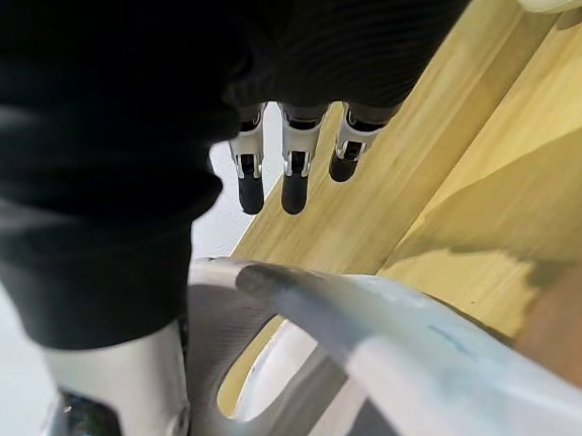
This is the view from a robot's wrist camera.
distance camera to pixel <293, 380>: 0.13m
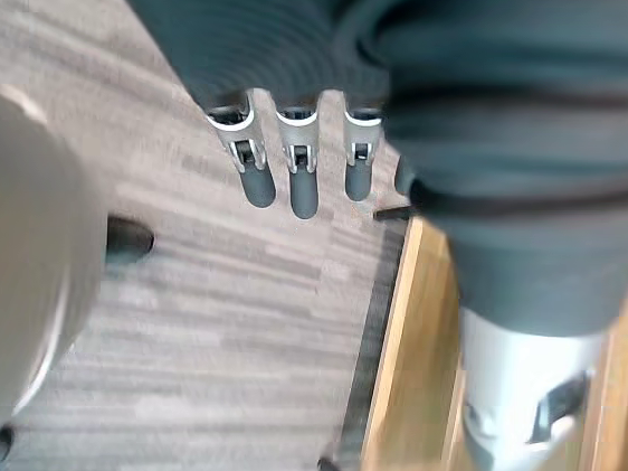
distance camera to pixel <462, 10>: 0.05m
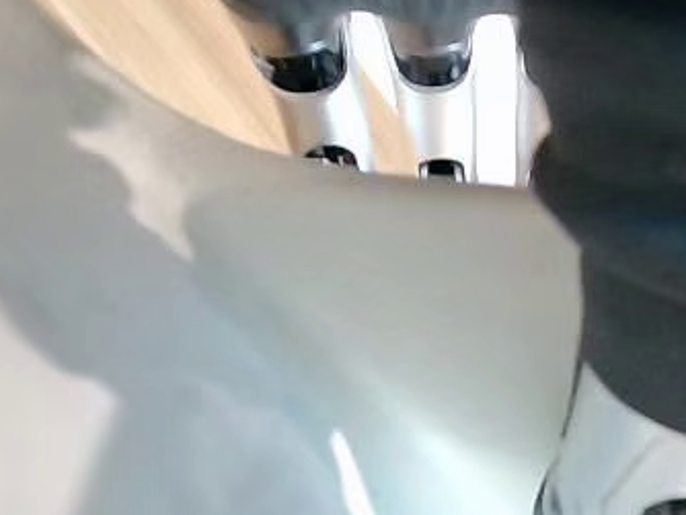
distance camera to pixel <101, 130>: 0.15m
